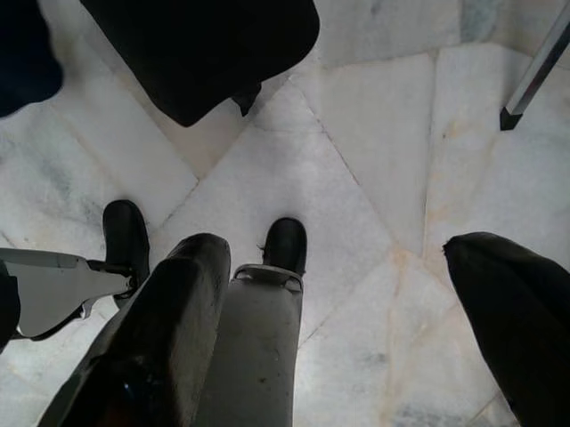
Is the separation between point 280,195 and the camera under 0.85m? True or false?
True
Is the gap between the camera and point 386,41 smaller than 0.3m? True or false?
False
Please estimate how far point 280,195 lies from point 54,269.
0.353m
